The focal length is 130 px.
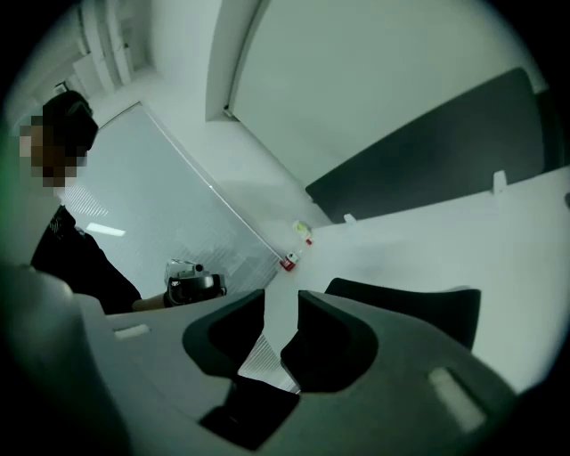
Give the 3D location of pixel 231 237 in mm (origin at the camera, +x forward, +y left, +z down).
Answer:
(689, 287, 55)

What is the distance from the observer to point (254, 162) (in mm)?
786

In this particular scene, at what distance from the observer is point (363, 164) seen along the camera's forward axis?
34.5cm

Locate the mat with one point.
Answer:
[419, 308]

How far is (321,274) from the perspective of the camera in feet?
1.55

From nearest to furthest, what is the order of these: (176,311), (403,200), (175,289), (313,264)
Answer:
(176,311) < (175,289) < (403,200) < (313,264)

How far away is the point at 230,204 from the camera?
0.70 metres

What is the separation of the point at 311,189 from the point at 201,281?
518 mm

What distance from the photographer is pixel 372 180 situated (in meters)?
0.36

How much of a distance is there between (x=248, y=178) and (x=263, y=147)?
0.877ft

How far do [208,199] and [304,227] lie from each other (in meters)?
0.55

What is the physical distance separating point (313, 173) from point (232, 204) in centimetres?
46.9

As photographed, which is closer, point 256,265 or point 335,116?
point 335,116

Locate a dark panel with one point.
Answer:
[427, 161]

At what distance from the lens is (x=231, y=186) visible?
709 mm

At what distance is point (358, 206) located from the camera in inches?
18.46

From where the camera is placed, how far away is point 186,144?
58.4 centimetres

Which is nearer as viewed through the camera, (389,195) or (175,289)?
(175,289)

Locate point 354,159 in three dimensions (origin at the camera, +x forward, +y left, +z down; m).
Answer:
(0.353, -0.210, -0.202)
